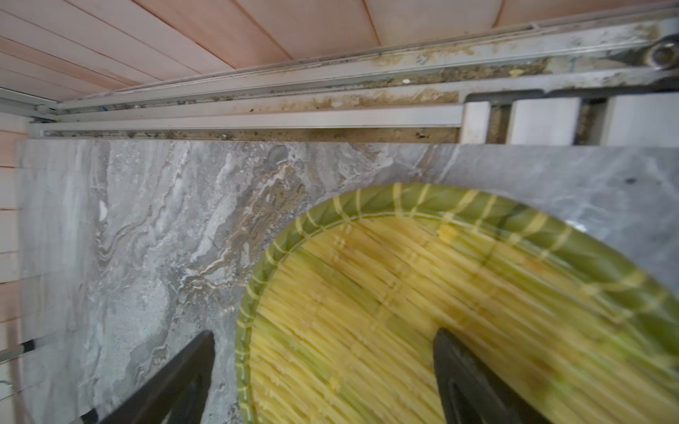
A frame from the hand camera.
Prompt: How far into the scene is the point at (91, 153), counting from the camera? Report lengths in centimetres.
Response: 27.6

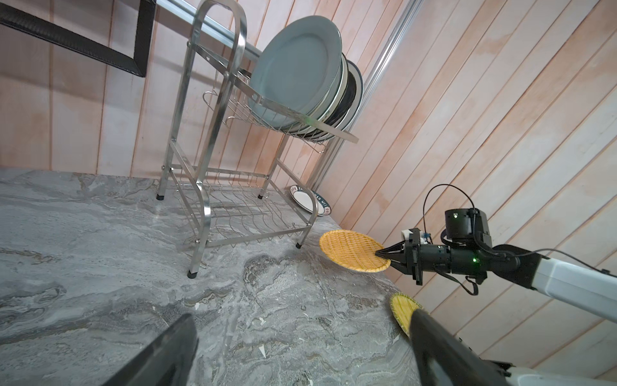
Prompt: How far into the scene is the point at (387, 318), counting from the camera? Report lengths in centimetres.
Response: 57.1

